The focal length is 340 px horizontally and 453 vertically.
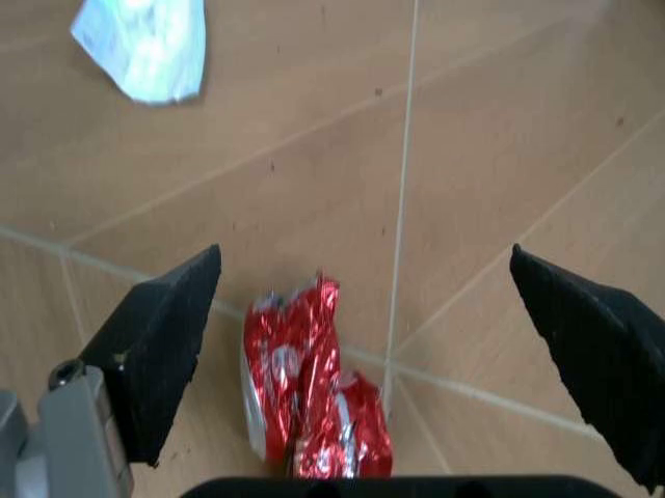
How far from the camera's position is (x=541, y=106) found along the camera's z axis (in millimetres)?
334

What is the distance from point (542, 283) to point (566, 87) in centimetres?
34.4

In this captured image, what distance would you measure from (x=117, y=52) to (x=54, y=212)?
10.7cm

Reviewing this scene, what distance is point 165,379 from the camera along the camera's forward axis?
0.082m

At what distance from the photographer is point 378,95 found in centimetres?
29.6

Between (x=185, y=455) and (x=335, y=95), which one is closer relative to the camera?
(x=185, y=455)

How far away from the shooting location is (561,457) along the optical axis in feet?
0.680

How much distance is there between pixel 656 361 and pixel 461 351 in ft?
0.511

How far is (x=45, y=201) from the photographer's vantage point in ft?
0.679

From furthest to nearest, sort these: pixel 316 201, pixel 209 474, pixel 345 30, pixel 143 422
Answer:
pixel 345 30 → pixel 316 201 → pixel 209 474 → pixel 143 422

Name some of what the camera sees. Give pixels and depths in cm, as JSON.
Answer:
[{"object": "red foil packet", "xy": [312, 389], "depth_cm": 15.6}]

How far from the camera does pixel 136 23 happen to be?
0.862 ft

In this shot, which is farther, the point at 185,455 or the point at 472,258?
the point at 472,258

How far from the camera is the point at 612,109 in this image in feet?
1.166

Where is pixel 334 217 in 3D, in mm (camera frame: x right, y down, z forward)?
(3, -18, 241)

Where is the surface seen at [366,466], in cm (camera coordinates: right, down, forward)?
(1.7, 7.8, 16.1)

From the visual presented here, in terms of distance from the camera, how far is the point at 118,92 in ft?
0.812

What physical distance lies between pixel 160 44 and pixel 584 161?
0.386 m
